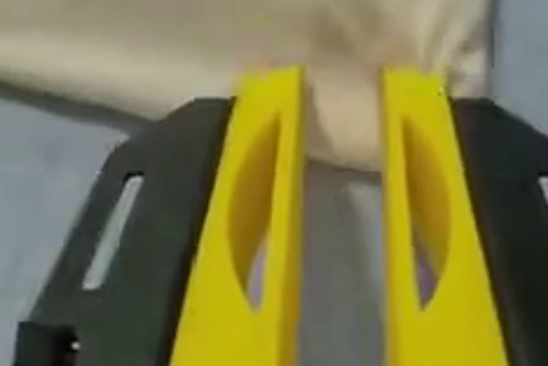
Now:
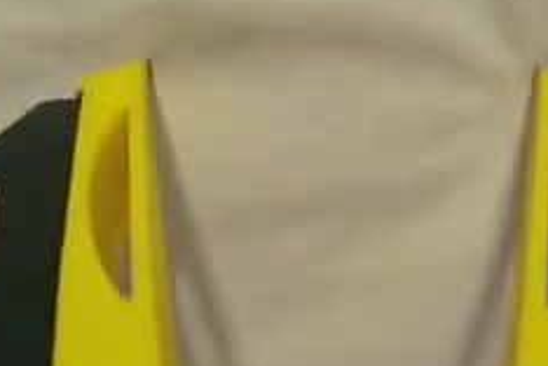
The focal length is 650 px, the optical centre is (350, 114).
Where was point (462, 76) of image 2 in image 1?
out of view
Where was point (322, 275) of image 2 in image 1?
[127, 47]
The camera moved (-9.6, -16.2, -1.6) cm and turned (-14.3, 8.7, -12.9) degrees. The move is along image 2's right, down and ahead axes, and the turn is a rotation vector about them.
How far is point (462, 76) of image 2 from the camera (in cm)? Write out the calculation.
In image 1: out of view, so can't triangulate
Depth by eye: about 21.8 cm
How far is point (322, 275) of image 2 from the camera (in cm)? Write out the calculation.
In image 1: (127, 47)
Lens distortion: too large to triangulate
Depth by eye: about 22.7 cm
